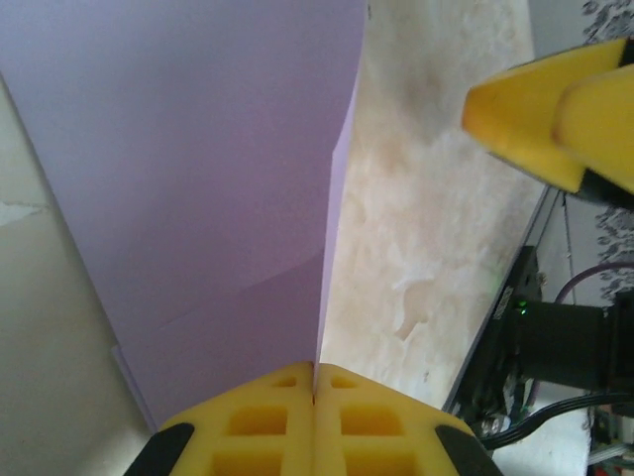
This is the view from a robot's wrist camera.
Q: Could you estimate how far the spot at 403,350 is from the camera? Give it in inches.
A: 7.8
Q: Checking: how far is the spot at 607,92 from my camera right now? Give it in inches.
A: 3.5
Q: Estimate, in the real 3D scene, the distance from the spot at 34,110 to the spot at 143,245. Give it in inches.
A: 1.4
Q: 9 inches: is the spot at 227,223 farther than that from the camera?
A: No
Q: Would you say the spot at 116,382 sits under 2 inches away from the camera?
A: No
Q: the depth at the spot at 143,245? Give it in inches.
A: 3.8
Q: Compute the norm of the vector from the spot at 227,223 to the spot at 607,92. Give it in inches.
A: 3.9
